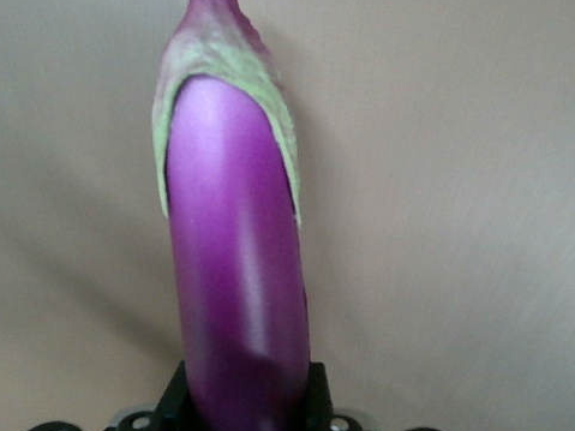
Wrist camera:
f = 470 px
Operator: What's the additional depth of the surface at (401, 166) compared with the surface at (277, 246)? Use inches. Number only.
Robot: 1.8
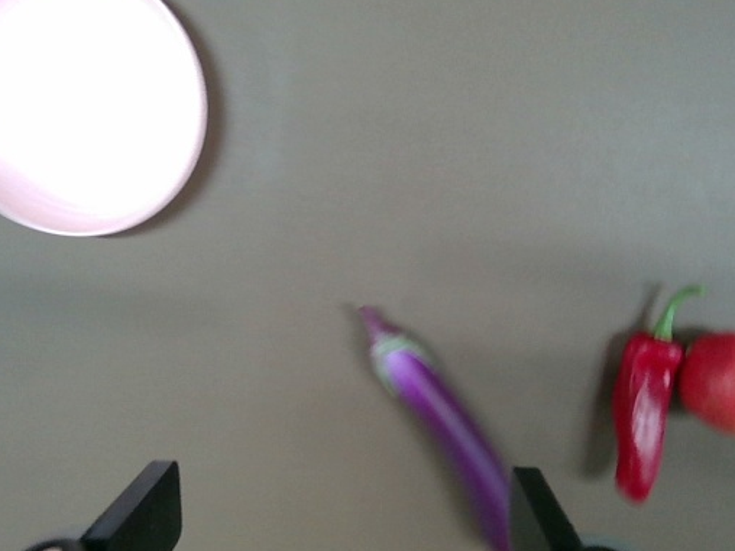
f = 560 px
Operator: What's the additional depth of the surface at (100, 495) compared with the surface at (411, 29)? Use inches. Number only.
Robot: 2.7
